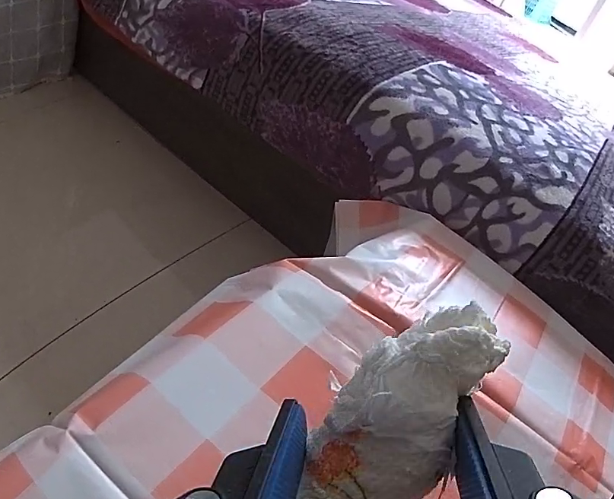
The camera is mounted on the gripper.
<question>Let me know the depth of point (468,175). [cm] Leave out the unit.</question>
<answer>53.1</answer>
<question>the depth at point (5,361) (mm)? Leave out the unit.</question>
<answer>532</answer>
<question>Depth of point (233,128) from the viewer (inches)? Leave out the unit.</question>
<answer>29.1</answer>
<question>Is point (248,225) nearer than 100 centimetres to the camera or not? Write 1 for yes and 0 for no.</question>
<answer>1</answer>
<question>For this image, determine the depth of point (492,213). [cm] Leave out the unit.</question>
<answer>52.0</answer>
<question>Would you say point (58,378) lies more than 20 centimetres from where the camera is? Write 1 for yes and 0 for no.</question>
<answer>1</answer>
